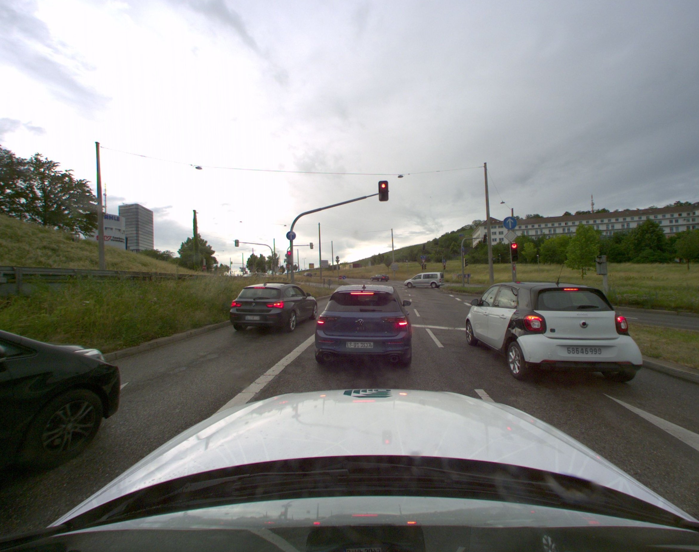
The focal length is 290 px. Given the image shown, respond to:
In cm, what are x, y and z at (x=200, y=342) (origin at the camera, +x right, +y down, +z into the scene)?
(-368, 163, 736)

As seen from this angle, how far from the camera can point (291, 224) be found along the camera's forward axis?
60.3 ft

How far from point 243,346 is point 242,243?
123 ft

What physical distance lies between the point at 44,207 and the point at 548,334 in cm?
5267

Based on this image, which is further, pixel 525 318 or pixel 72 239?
pixel 72 239

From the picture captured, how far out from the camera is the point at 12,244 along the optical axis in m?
22.6

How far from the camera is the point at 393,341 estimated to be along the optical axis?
184 inches

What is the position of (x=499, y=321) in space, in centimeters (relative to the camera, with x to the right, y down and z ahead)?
(269, 80, 505)

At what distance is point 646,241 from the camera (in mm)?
66880

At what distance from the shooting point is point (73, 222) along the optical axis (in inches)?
1320

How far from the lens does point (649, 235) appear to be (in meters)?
65.9

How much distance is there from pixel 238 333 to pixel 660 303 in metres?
20.0

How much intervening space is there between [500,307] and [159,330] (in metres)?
7.87

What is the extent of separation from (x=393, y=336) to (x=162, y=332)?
6.04 m

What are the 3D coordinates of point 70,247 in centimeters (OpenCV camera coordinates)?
(-2627, -260, 2875)

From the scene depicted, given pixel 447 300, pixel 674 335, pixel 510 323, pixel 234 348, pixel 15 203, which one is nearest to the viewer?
pixel 510 323

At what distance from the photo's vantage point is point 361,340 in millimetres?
4736

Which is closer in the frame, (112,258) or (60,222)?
(112,258)

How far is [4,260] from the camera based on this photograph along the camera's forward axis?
19.9 m

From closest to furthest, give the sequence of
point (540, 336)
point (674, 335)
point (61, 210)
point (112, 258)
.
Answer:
point (540, 336)
point (674, 335)
point (112, 258)
point (61, 210)

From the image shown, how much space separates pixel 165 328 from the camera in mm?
7643

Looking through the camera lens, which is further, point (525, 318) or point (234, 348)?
point (234, 348)

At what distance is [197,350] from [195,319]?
279 centimetres
